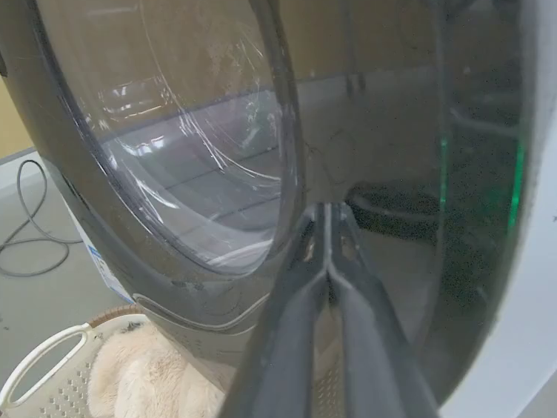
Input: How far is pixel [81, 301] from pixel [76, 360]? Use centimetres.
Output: 25.8 centimetres
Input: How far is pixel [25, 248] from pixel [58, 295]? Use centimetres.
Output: 17.6 centimetres
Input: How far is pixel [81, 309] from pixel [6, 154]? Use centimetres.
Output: 60.6 centimetres
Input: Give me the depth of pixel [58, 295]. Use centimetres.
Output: It's 71.6 centimetres away.
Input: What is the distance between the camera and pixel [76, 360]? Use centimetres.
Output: The camera is 47.1 centimetres from pixel [76, 360].
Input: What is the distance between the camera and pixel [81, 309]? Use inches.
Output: It's 27.1 inches away.
